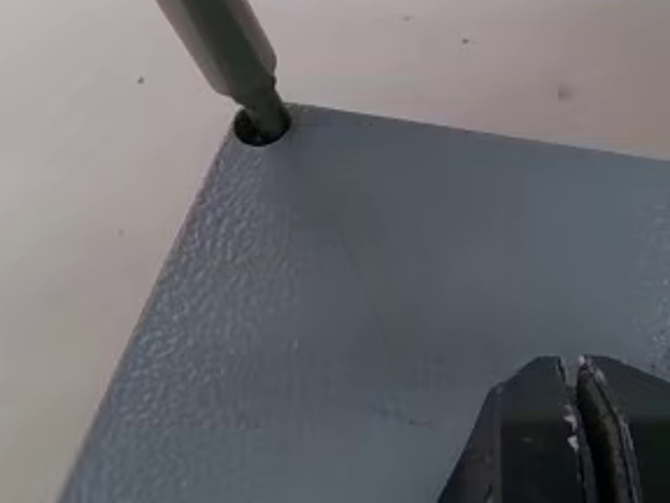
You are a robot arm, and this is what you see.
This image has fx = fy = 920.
> Is it the spot at (603, 75) or the spot at (168, 499) that's farther from the camera?
the spot at (603, 75)
> distance camera the spot at (408, 282)
A rough figure will do.
11 centimetres
> Give me the depth of the spot at (557, 147). A rough figure will do.
12 centimetres
> Camera distance of the spot at (445, 166)? A rough figure will do.
12 centimetres
> how far away is the spot at (138, 487) from the camera in this shot
A rough figure will do.
10 centimetres
> How far is the spot at (138, 487) away from the spot at (603, 75)? A rough figure will do.
13 centimetres
